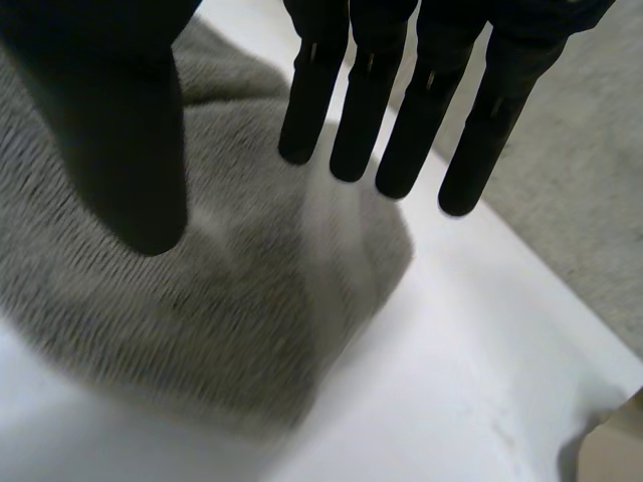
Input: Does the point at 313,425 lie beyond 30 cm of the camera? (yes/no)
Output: no
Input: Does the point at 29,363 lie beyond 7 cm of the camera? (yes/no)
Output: yes
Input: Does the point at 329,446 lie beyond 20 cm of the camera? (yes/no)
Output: no
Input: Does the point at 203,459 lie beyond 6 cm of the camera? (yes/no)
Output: yes
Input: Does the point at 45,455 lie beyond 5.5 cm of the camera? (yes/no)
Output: yes
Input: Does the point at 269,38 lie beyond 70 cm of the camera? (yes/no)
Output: no
